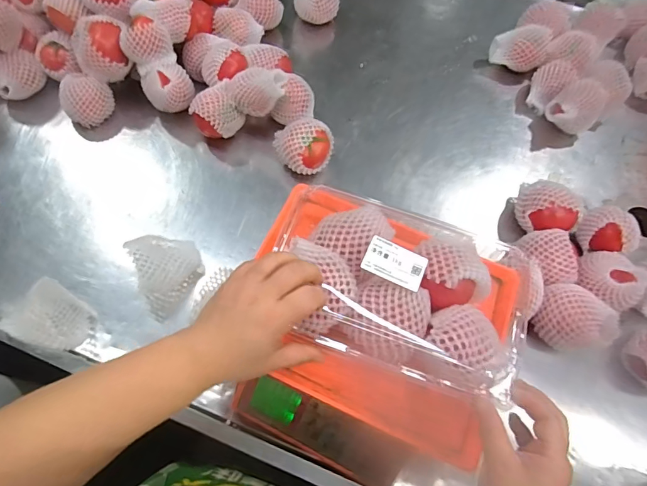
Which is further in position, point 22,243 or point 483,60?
point 483,60

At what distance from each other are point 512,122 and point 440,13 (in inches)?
12.48

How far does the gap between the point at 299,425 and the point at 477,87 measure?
71.4cm

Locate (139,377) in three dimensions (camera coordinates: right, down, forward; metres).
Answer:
(-0.146, 0.106, 0.318)

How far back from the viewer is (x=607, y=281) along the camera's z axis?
0.603 metres

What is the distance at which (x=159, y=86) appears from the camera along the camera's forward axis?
658 mm

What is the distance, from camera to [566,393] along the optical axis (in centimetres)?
60.3

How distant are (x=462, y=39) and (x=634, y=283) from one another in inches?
22.86

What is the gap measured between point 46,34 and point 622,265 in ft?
3.319

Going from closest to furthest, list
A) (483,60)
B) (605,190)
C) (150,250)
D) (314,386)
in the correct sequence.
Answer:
(314,386)
(150,250)
(605,190)
(483,60)

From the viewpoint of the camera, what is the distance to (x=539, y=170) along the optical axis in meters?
0.762

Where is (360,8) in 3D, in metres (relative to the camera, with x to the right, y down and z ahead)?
(0.079, -0.525, 0.929)

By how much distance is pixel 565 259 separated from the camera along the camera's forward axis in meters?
0.611

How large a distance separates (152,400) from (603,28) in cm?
106.3

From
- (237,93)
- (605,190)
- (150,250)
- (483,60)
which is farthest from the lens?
(483,60)

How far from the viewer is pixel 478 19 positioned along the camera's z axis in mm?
923

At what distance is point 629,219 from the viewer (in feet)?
2.123

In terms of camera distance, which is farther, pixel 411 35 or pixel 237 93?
pixel 411 35

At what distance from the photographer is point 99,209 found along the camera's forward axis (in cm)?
64.4

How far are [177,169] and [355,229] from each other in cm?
38.4

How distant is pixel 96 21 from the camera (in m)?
0.659

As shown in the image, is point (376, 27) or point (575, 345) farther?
point (376, 27)

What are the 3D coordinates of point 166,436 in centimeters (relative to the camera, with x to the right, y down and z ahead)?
(-22.7, 27.7, 58.4)
